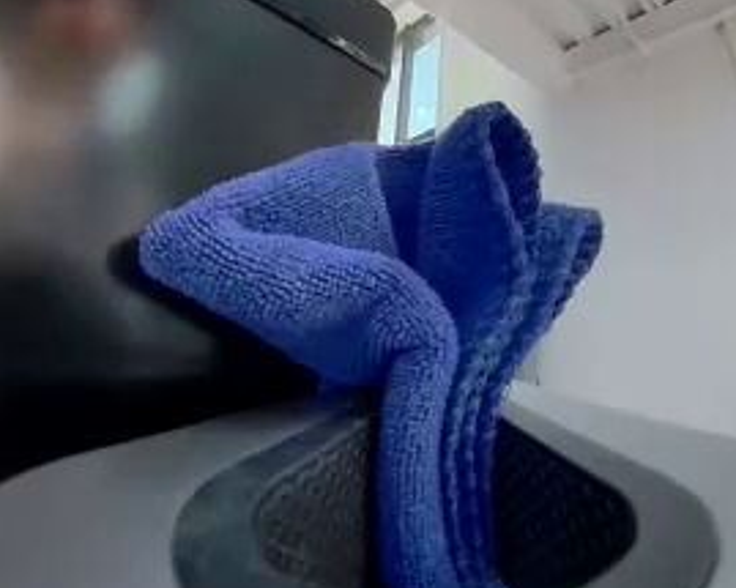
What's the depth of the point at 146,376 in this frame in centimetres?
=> roughly 10.8 cm
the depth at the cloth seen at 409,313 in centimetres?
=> roughly 9.0 cm
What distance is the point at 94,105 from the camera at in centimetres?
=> roughly 8.0 cm
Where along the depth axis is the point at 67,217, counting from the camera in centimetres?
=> roughly 9.6 cm
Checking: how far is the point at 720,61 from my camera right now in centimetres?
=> roughly 148.5 cm
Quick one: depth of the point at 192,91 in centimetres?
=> roughly 10.8 cm
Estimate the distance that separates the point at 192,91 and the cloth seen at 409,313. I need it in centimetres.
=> roughly 8.8 cm
